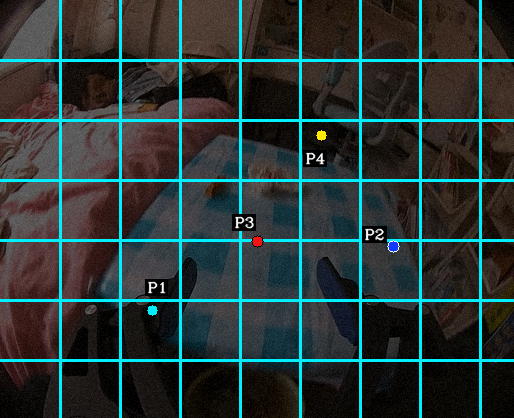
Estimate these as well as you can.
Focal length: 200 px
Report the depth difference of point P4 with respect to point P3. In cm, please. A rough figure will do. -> 114
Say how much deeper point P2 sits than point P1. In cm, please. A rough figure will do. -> 25
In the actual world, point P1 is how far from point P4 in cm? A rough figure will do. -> 159
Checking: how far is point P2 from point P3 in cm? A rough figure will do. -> 27
